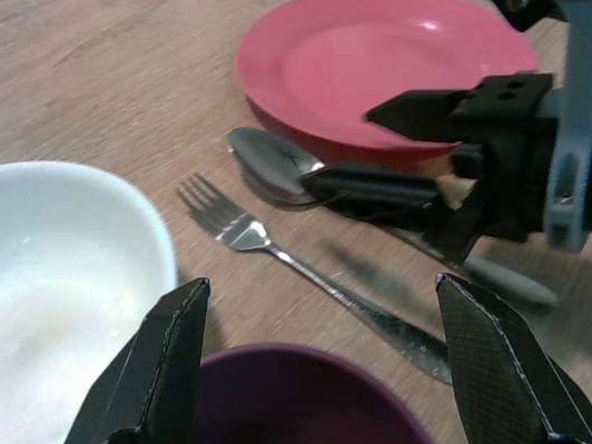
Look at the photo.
The pink plate at (366,60) lies at roughly 352 millimetres from the camera.
The spoon at (274,164) is farther from the camera than the point at (222,297) by 44 millimetres.
The straight-line distance between the spoon at (274,164) and the pink plate at (366,60) is 141 millimetres.
